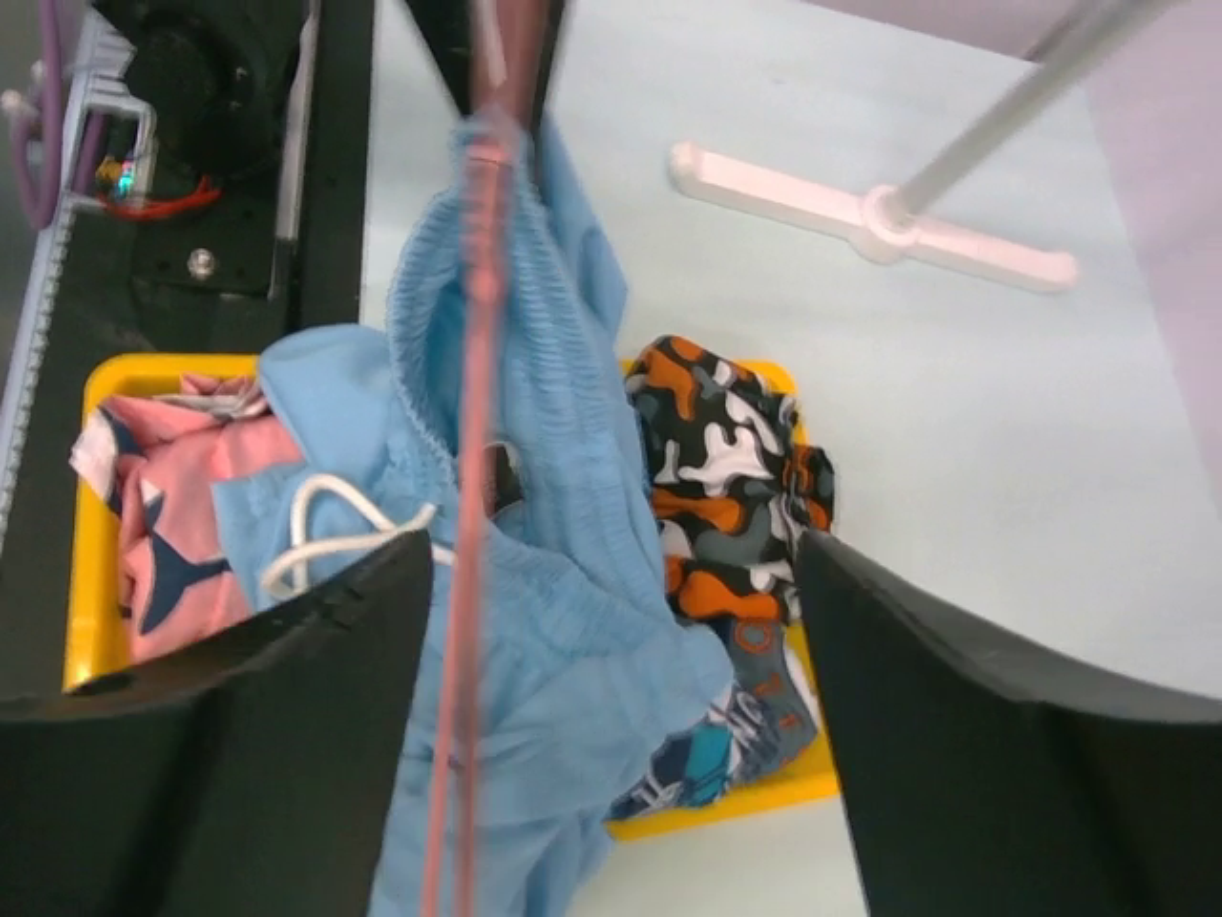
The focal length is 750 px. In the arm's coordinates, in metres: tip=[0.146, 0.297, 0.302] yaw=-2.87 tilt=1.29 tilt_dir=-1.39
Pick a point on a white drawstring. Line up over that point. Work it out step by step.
White drawstring: at (294, 562)
Spot straight below the gripper: (490, 658)
Error right in the image: about -0.081 m
Error up in the image: about 0.040 m
Image right, in the arm's axes = (cos(yaw), sin(yaw)) = (cos(-2.87), sin(-2.87)) = (-0.963, -0.268)
Image up, in the arm's axes = (-sin(yaw), cos(yaw)) = (0.268, -0.963)
Move = error right * image right + error up * image up = -0.081 * (-0.963, -0.268) + 0.040 * (0.268, -0.963) = (0.089, -0.017) m
Goal = tip + move = (0.146, 0.297) + (0.089, -0.017) = (0.235, 0.280) m
Length of the move = sqrt(0.089^2 + (-0.017)^2) = 0.091 m
Already lined up (within 0.02 m)? 0.091 >= 0.02, so no
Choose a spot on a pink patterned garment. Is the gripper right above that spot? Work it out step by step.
Pink patterned garment: at (149, 457)
Spot straight below the gripper: (490, 658)
Error right in the image: about -0.153 m
Error up in the image: about 0.088 m
Image right, in the arm's axes = (cos(yaw), sin(yaw)) = (cos(-2.87), sin(-2.87)) = (-0.963, -0.268)
Image up, in the arm's axes = (-sin(yaw), cos(yaw)) = (0.268, -0.963)
Move = error right * image right + error up * image up = -0.153 * (-0.963, -0.268) + 0.088 * (0.268, -0.963) = (0.171, -0.044) m
Goal = tip + move = (0.146, 0.297) + (0.171, -0.044) = (0.317, 0.253) m
Length of the move = sqrt(0.171^2 + (-0.044)^2) = 0.177 m
Lined up (within 0.02 m)? 0.177 >= 0.02, so no
